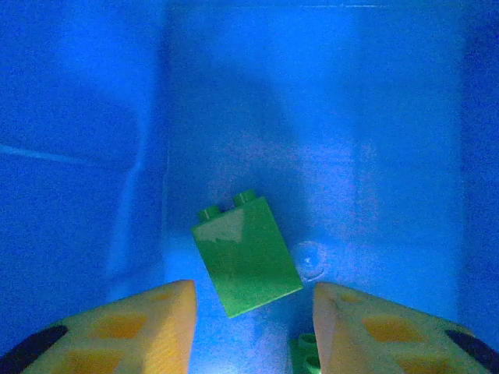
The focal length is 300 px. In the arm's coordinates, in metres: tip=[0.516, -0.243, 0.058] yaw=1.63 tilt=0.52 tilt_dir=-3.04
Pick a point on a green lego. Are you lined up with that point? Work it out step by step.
Green lego: pixel (243, 249)
Going straight down, the gripper lands at: (255, 279)
Error right in the image ≈ -0.004 m
Error up in the image ≈ 0.011 m
Image right, in the arm's axes = (cos(yaw), sin(yaw)) = (cos(1.63), sin(1.63)) = (-0.059, 0.998)
Image up, in the arm's axes = (-sin(yaw), cos(yaw)) = (-0.998, -0.059)
Move = error right * image right + error up * image up = -0.004 * (-0.059, 0.998) + 0.011 * (-0.998, -0.059) = (-0.011, -0.005) m
Target = tip + move = (0.516, -0.243) + (-0.011, -0.005) = (0.505, -0.248) m
Length of the move = sqrt((-0.011)^2 + (-0.005)^2) = 0.012 m
Lined up (within 0.02 m)? 0.012 < 0.02, so yes
